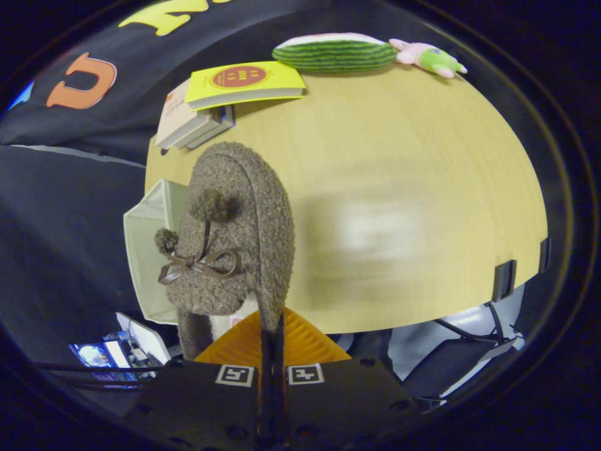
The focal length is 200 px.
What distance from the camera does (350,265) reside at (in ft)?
1.058

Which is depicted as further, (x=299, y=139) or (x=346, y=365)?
(x=299, y=139)

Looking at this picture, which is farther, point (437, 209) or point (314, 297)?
point (314, 297)

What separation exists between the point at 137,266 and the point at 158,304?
0.111 meters

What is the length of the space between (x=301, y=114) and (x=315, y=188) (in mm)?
199

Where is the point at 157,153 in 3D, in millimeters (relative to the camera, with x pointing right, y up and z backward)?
(-525, 323, -592)

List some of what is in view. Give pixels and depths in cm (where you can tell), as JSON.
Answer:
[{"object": "pale storage box", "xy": [145, 250], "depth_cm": 37.2}, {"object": "fuzzy slipper", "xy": [233, 232]}, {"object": "desk", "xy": [395, 207], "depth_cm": 30.5}]

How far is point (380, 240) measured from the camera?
0.309 metres

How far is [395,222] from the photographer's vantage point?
0.303m

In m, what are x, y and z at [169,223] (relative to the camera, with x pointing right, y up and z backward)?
(-0.205, 0.006, -0.277)

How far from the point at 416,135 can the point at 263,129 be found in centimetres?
32.1

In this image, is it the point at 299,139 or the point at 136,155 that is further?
the point at 136,155

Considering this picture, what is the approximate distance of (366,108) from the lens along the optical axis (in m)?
0.330

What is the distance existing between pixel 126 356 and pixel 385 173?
1308mm

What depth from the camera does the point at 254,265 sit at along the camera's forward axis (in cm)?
11.0

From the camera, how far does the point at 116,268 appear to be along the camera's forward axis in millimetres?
768

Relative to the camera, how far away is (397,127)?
30.7 centimetres

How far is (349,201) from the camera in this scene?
33.3 centimetres
